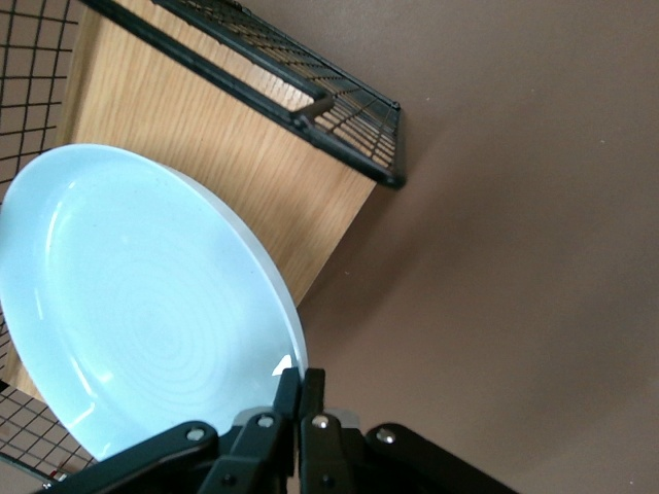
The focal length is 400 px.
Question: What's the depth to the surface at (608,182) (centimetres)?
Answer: I'd say 32.0 cm.

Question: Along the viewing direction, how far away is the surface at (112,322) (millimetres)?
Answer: Roughly 199 mm from the viewpoint.

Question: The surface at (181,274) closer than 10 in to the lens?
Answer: yes

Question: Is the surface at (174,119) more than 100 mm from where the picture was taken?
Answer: yes

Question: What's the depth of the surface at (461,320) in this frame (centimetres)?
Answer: The camera is 39.2 cm from the surface at (461,320).

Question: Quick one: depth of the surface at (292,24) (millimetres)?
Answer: 311 mm or so.

